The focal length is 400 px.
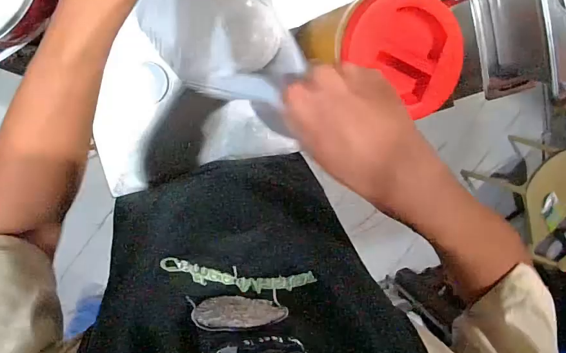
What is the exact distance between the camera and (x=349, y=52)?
0.431 meters

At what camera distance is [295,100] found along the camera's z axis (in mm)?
282

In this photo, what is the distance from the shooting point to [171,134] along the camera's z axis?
2.117 ft

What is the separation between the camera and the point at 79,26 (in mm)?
219

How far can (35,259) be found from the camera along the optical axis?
0.244m

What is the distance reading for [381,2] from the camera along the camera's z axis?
412mm

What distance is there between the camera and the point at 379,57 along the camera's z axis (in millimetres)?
444

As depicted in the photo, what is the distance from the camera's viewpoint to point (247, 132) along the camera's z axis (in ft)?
2.156
